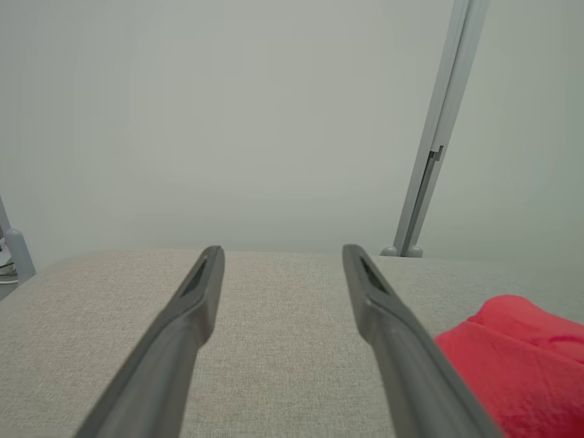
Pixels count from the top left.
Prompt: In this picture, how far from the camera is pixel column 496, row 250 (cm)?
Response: roughly 80.5cm

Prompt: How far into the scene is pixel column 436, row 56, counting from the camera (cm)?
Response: roughly 60.5cm

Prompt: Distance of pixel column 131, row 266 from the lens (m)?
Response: roughly 0.405m

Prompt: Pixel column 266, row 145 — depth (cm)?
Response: roughly 66.1cm

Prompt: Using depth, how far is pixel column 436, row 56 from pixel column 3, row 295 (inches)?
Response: roughly 50.7in

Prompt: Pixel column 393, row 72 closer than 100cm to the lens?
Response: yes

